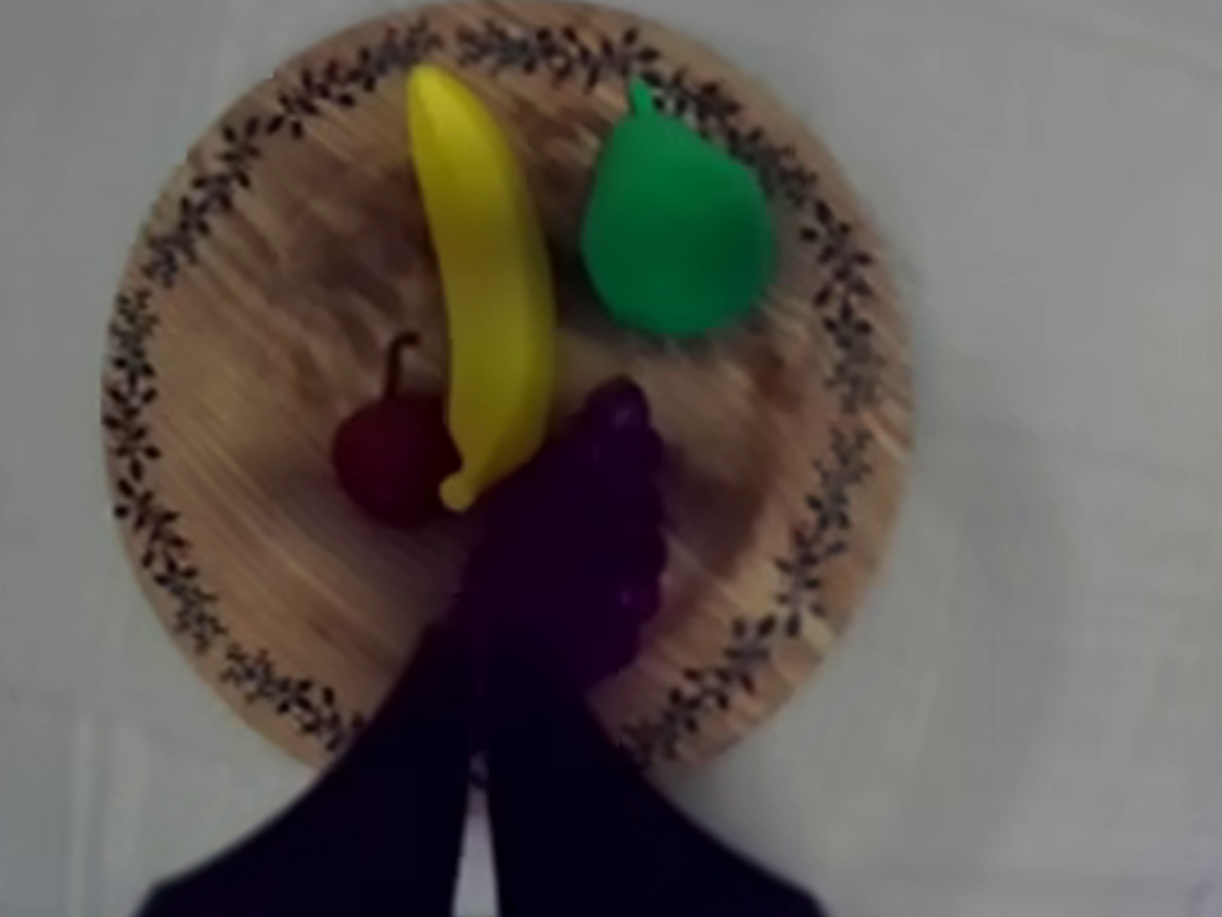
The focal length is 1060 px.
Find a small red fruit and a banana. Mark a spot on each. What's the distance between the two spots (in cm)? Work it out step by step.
Small red fruit: pixel (390, 444), depth ≈ 34.2 cm
Banana: pixel (466, 169), depth ≈ 34.2 cm
Offset in the image plane ≈ 9.5 cm
Depth offset = 34.2 - 34.2 = 0.0 cm
Straight-line distance = √(offset in the image plane² + depth offset²) = √(9.5² + 0.0²) = 9.5 cm
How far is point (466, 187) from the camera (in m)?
0.344
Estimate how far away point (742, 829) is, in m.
0.369
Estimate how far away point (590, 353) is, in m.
0.378
